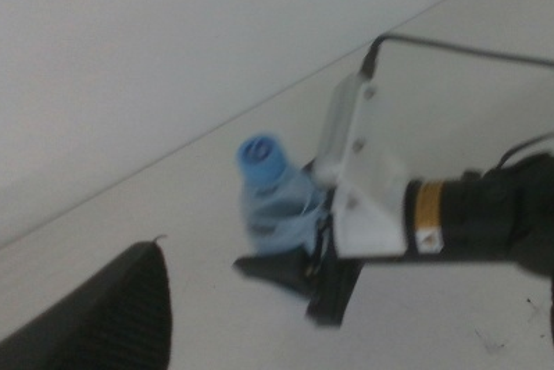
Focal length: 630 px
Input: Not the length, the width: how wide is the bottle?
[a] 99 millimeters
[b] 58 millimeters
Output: [b] 58 millimeters
